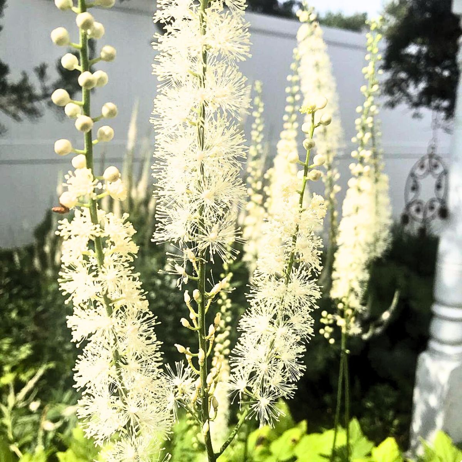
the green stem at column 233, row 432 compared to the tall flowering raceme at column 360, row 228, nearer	The green stem.
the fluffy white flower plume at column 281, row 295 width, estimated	0.04 meters.
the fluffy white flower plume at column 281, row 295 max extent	0.18 meters.
